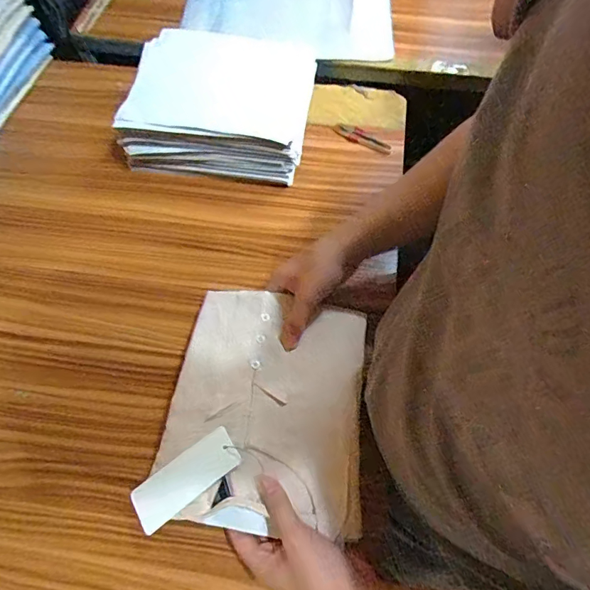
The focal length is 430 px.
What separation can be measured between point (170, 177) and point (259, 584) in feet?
1.794

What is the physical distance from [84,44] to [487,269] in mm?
877

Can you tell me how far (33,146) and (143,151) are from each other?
0.203 metres

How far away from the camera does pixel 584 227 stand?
18.7 cm

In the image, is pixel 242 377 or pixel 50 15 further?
pixel 50 15

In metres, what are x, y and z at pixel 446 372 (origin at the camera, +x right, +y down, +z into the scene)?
(0.103, 0.052, 0.292)

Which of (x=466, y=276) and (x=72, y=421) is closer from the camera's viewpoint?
(x=466, y=276)

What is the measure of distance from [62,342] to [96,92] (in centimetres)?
45.5

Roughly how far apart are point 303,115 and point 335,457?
0.726 meters

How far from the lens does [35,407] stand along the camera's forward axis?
513mm

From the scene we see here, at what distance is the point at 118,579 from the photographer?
0.433 metres

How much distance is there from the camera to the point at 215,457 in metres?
0.447

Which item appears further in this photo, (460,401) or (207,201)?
(207,201)

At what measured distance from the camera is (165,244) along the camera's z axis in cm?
61.2

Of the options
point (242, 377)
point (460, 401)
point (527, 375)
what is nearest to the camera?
point (527, 375)

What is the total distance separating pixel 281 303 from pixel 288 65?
0.556 metres

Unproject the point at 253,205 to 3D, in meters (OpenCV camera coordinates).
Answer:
(-0.062, -0.133, 0.645)

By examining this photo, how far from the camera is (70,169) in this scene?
670mm

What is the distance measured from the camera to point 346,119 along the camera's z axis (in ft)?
2.382

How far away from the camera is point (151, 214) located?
63.5 cm

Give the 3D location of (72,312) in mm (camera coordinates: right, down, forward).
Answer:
(-292, 23, 567)

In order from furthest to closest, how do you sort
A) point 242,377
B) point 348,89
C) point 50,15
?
point 50,15
point 348,89
point 242,377

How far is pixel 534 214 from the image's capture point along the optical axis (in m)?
0.220
